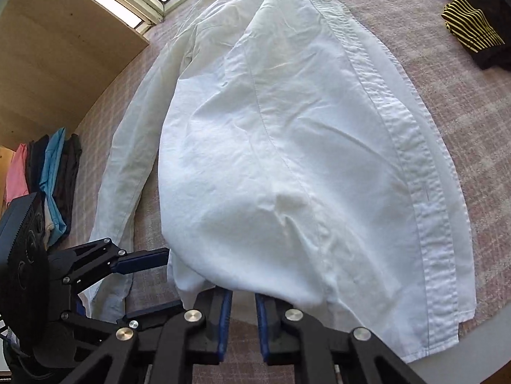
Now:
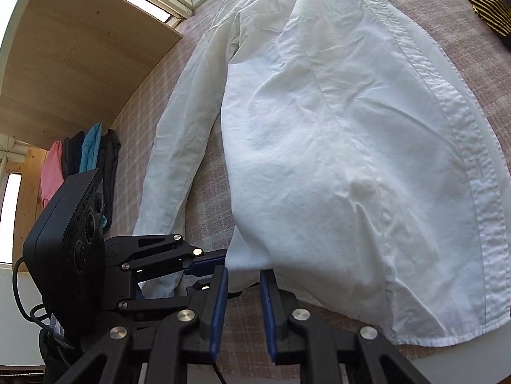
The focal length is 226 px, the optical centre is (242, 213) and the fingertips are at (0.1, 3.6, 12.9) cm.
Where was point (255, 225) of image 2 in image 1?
[180, 243]
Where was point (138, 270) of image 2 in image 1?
[77, 281]
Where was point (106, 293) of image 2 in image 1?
[51, 306]
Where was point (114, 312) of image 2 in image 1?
[59, 322]
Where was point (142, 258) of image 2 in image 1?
[79, 268]
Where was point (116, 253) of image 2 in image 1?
[59, 266]
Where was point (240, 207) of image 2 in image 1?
[167, 227]
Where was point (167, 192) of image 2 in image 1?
[117, 204]
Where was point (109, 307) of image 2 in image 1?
[54, 319]
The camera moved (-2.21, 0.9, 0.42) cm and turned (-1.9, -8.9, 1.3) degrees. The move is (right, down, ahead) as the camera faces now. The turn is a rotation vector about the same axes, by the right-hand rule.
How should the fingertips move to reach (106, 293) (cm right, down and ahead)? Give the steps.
Same point in image 1: (51, 306)
Lens distortion: too large to triangulate
Estimated depth ≈ 12.3 cm
Right of the camera ≈ -9.1 cm
Down from the camera ≈ 5.3 cm
Offset = (right, down, depth) - fingertips = (-9.1, 5.3, 12.3) - (0.1, 3.6, 12.9) = (-9.2, 1.7, -0.6) cm
Between the fingers? no
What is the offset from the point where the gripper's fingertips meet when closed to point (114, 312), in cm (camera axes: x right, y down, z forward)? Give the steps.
Same point in image 1: (59, 322)
Lens distortion: too large to triangulate
Estimated depth ≈ 11.3 cm
Right of the camera ≈ -7.9 cm
Down from the camera ≈ 6.0 cm
Offset = (right, down, depth) - fingertips = (-7.9, 6.0, 11.3) - (0.1, 3.6, 12.9) = (-8.0, 2.4, -1.6) cm
Between the fingers? no
